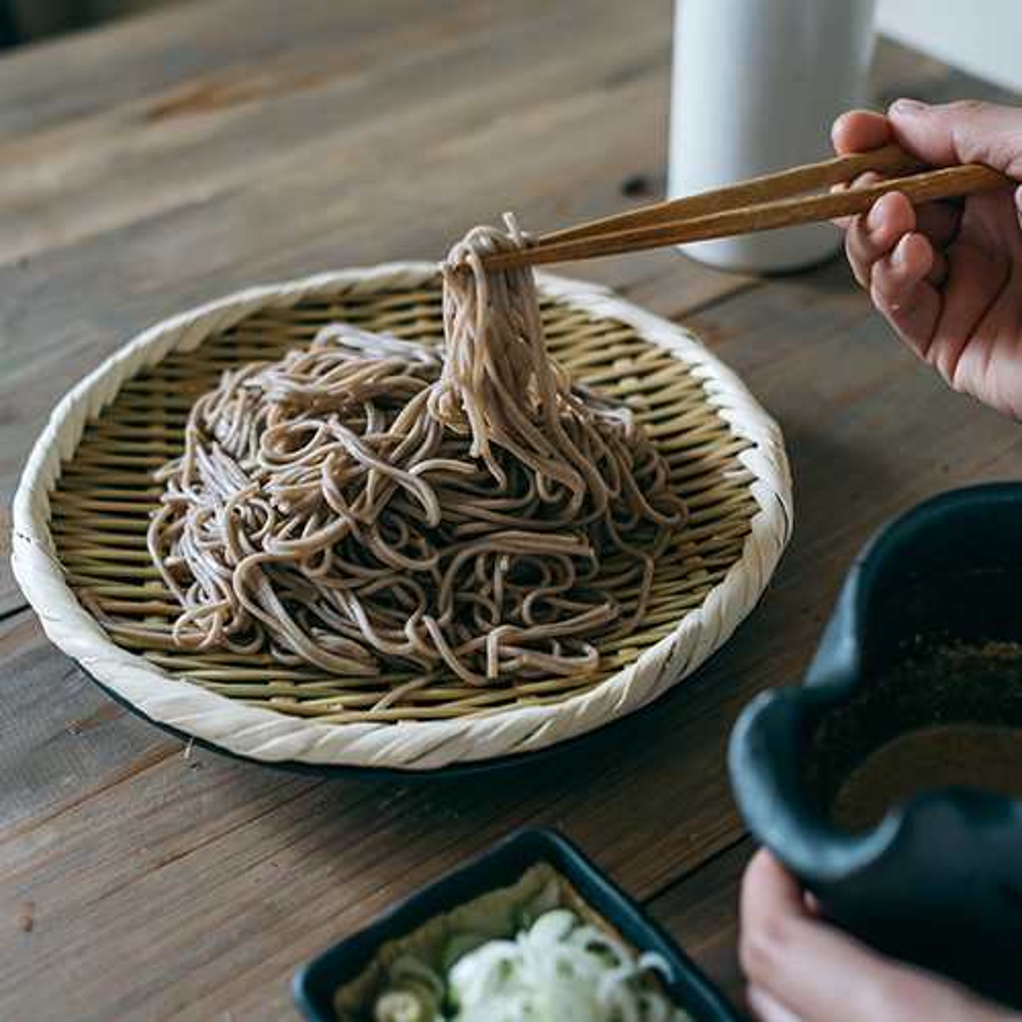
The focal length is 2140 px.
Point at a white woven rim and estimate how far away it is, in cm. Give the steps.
Location: (405, 734)
Edges: (13, 563), (779, 550)
Size in pixels = sqrt((779 - 13)^2 + (563 - 550)^2) = 766 px
Actual size: about 22.5 cm
Depth = focal length * actual size / size in pixels = 2140 * 22.5 / 766 = 62.9 cm
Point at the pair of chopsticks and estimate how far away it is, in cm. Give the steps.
Location: (757, 207)
Edges: (483, 260), (1002, 174)
Size in pixels = sqrt((1002 - 483)^2 + (260 - 174)^2) = 526 px
Actual size: about 16.2 cm
Depth = focal length * actual size / size in pixels = 2140 * 16.2 / 526 = 65.9 cm
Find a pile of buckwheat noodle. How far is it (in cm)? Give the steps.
Location: (415, 501)
Edges: (150, 530), (665, 473)
Size in pixels = sqrt((665 - 150)^2 + (530 - 473)^2) = 518 px
Actual size: about 16.2 cm
Depth = focal length * actual size / size in pixels = 2140 * 16.2 / 518 = 66.9 cm
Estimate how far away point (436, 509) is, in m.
0.659
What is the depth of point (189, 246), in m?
0.879
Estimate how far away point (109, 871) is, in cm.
61.4
